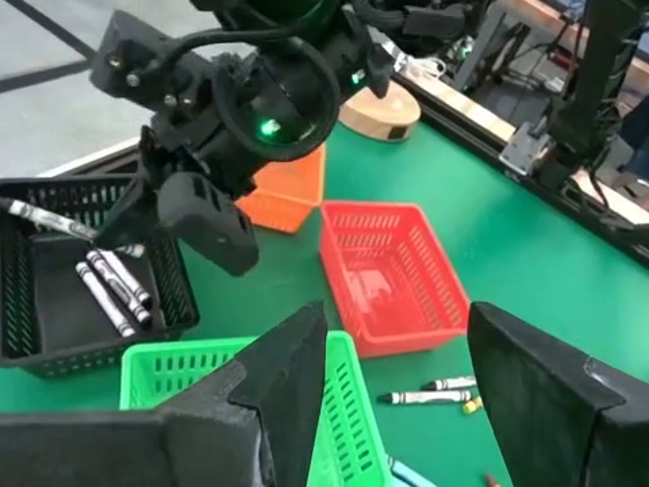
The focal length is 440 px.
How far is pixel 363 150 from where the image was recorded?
2.003ft

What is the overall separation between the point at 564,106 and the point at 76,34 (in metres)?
2.019

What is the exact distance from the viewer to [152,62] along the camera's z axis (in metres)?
0.233

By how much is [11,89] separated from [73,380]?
1.671 meters

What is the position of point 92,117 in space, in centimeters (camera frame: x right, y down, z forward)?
(-81.5, -44.7, 160.4)

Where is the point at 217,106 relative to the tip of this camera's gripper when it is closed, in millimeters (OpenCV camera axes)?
(-78, -97, 141)

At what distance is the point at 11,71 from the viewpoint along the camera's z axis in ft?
5.362

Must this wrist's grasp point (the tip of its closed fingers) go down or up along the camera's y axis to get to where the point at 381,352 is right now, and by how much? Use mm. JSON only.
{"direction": "down", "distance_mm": 77}

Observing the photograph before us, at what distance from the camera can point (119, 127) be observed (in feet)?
5.278

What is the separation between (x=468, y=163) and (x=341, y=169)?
245 millimetres

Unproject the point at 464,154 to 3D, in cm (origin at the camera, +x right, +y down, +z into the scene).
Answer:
(23.0, -14.5, 70.4)

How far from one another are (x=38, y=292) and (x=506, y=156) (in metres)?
0.623

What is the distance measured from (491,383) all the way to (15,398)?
31.7 cm

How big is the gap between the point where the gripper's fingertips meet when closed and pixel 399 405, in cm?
29.5

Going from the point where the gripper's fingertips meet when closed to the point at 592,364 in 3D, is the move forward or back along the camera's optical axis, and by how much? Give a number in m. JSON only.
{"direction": "back", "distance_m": 0.040}

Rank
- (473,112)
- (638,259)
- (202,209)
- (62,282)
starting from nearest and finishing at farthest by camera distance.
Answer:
(202,209), (62,282), (638,259), (473,112)

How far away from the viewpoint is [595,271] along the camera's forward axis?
0.598 meters

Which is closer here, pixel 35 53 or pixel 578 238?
pixel 578 238

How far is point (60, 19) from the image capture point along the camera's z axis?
1.924m

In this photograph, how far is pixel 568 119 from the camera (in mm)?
566

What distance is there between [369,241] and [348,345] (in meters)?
0.175

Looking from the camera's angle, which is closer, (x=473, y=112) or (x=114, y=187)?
(x=114, y=187)

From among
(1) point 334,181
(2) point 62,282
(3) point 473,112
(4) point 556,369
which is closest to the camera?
(4) point 556,369

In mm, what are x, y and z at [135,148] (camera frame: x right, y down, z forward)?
(-189, -96, 456)

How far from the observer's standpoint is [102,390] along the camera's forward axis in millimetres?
311

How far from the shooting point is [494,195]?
650mm
